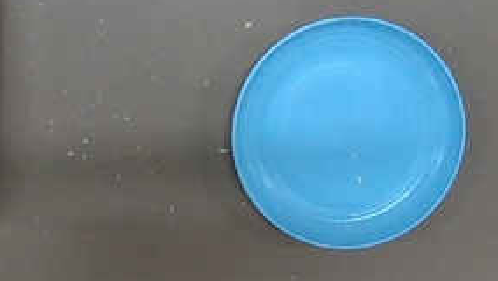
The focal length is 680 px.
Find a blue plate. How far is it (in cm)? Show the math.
Pixel: (349, 115)
Edges: (265, 216), (431, 50)
Apparent size = √((431 − 265)² + (216 − 50)²) = 235 px
Actual size ≈ 19.8 cm
Depth = focal length × actual size / apparent size = 680 × 19.8 / 235 = 57.3 cm
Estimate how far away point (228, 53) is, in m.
0.585
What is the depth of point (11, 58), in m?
0.579
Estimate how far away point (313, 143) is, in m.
0.589
